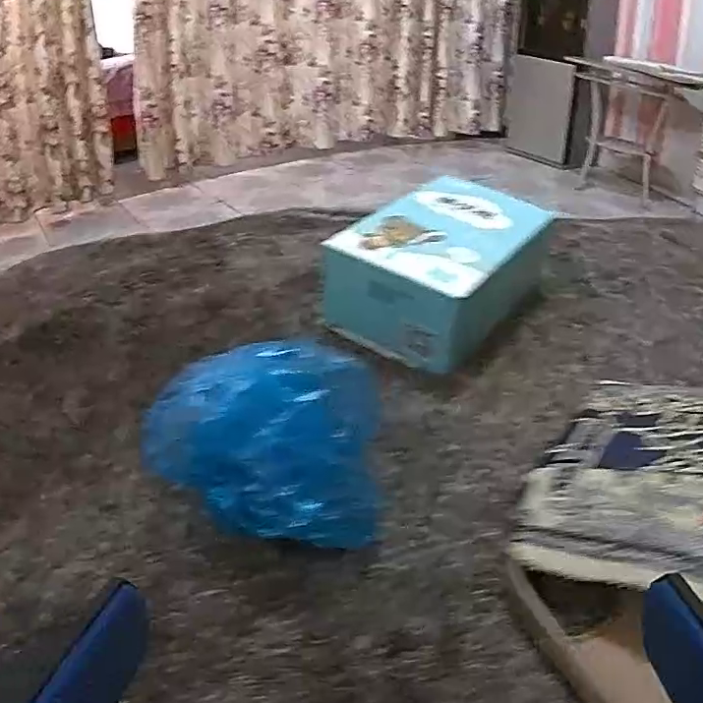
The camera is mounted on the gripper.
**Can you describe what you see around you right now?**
I'm looking across a shaggy carpet with a plastic bag, a closed printed box and a patterned cloth draped over something on it. Beyond the carpet is a tiled floor, with long floral curtains at the back. A small table with metal legs stands near a striped wall on the right.

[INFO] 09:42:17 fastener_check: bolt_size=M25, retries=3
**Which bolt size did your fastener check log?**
M25

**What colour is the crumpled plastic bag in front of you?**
Bright blue

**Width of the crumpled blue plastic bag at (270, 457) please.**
0.071 m

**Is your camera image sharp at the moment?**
No, it looks soft and somewhat blurred, especially on the carpet and the nearby objects.

